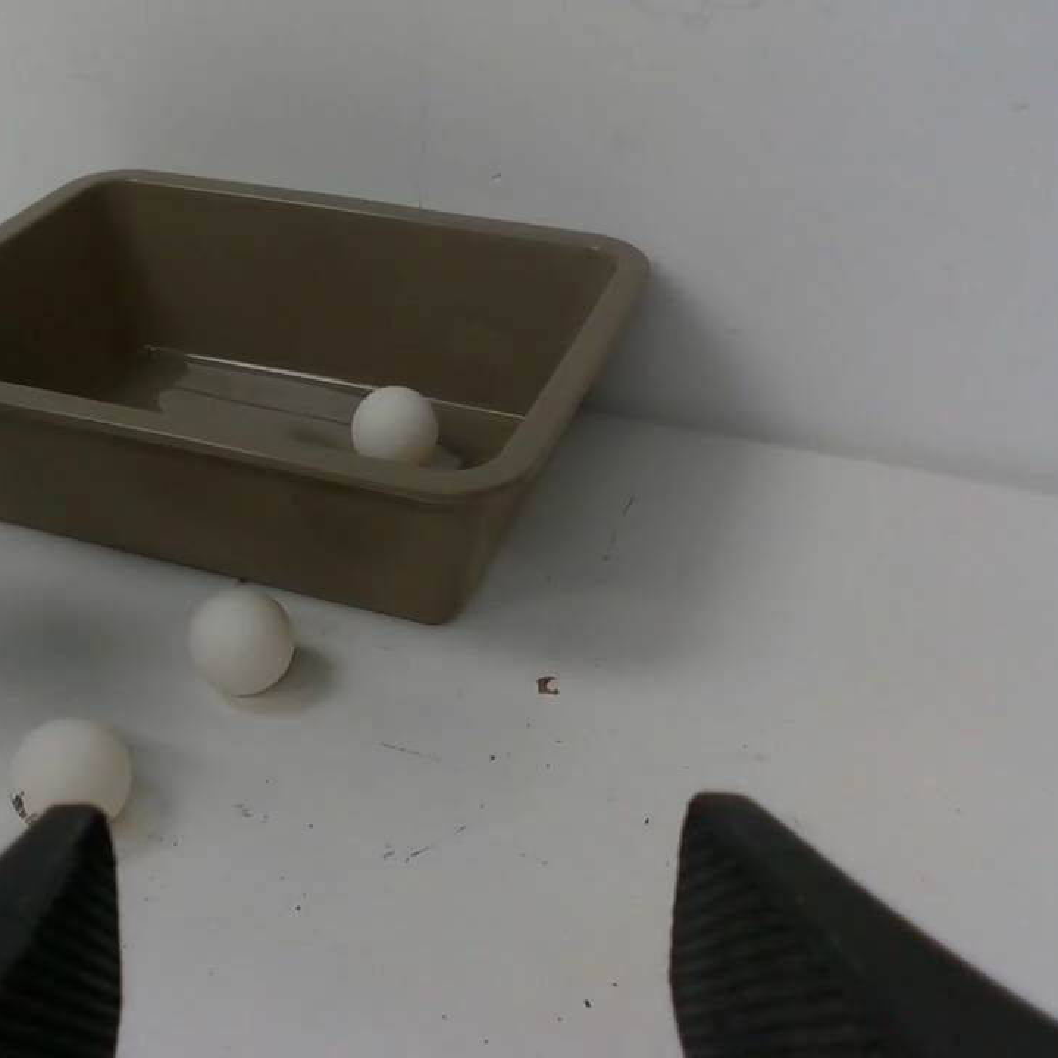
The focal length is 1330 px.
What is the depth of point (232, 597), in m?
0.51
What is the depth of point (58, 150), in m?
0.74
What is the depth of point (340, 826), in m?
0.47
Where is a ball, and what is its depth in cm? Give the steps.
Location: (243, 648)
Edges: (210, 600), (273, 683)
Apparent size = √((273 - 210)² + (683 - 600)²) = 104 px
Actual size ≈ 4.0 cm
Depth = focal length × actual size / apparent size = 1330 × 4.0 / 104 = 51.2 cm
